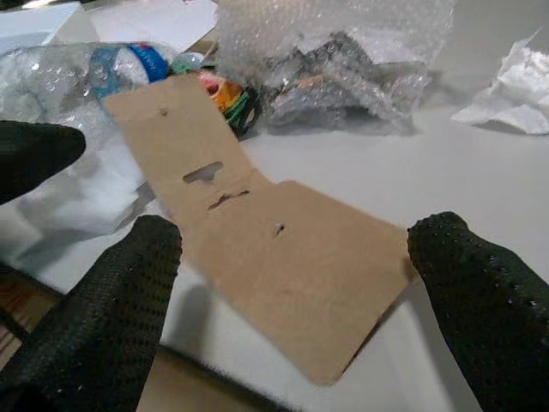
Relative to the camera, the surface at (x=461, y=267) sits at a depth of 77mm.
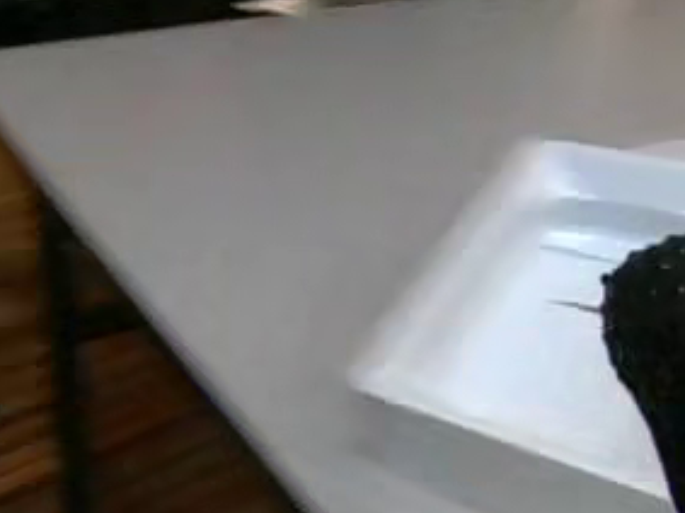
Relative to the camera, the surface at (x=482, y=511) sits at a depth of 280mm.
